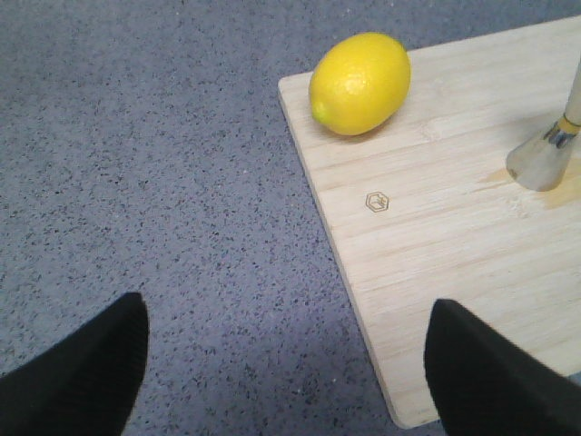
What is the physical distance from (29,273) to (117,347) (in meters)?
0.26

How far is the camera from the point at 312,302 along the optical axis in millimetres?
303

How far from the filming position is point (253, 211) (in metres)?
0.34

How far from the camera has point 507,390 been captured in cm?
8.0

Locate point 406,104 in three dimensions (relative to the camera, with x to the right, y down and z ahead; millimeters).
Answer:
(95, -79, 369)

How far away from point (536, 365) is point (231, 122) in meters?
0.33

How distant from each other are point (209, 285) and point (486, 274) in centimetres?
18.5

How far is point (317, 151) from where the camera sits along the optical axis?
1.128ft

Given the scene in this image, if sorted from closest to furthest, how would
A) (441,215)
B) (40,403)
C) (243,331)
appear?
(40,403)
(243,331)
(441,215)

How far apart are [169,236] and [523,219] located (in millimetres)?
252

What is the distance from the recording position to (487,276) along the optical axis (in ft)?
0.96

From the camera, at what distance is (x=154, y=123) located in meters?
0.38

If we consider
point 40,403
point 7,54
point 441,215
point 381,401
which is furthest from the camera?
point 7,54

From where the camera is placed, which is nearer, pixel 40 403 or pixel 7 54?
pixel 40 403

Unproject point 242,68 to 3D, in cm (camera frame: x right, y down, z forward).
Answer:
(-4.4, -12.1, 41.4)

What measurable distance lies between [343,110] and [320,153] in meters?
0.04

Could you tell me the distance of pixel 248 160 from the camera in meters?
0.36

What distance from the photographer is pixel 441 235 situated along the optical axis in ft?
1.01

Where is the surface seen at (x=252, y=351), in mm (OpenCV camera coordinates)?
(-24, 97, 287)

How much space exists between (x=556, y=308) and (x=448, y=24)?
0.29 meters

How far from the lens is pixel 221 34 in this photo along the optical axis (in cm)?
43.7

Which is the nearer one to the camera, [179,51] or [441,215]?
[441,215]

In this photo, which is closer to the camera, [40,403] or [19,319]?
[40,403]
